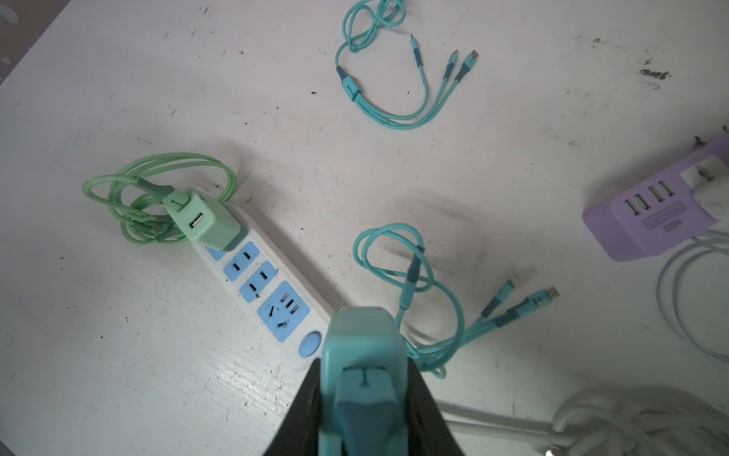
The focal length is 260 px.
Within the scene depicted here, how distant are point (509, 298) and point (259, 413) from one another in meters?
0.234

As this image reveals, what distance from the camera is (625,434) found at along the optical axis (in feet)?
0.566

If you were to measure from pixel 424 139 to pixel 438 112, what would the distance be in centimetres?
3.4

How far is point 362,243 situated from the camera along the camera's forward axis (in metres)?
0.246

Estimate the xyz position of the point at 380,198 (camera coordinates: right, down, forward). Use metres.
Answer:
(0.017, -0.023, 0.256)

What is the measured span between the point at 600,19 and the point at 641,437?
1.220 feet

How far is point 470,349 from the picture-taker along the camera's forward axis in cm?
21.4

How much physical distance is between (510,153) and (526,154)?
15mm

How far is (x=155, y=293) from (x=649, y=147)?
49.8cm

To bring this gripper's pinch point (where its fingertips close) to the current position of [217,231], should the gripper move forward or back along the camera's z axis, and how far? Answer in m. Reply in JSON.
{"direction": "forward", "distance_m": 0.102}

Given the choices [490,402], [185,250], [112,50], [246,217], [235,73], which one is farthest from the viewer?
[112,50]

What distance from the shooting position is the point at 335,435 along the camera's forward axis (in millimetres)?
61

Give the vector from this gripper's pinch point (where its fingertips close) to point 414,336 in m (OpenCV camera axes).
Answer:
(0.045, 0.040, 0.127)

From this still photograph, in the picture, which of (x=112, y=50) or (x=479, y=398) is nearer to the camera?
(x=479, y=398)

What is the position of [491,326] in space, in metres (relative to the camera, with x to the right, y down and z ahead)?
(0.108, 0.081, 0.215)

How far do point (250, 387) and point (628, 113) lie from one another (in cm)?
43.2

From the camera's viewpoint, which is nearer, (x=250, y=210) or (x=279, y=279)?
(x=279, y=279)

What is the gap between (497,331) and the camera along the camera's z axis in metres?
0.215

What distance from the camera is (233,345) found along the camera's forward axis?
0.771ft

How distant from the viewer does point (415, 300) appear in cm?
22.8

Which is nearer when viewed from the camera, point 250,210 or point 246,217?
point 246,217

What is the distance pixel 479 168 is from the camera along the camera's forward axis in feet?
0.831

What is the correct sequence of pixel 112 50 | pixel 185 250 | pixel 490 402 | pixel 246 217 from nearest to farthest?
pixel 490 402, pixel 246 217, pixel 185 250, pixel 112 50

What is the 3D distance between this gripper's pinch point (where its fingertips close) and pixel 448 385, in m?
0.153

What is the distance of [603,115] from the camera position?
25.4 cm

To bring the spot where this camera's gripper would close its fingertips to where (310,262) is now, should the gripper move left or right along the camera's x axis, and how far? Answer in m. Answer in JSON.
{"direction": "left", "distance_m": 0.050}

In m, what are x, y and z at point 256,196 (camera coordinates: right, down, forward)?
(-0.114, -0.027, 0.272)
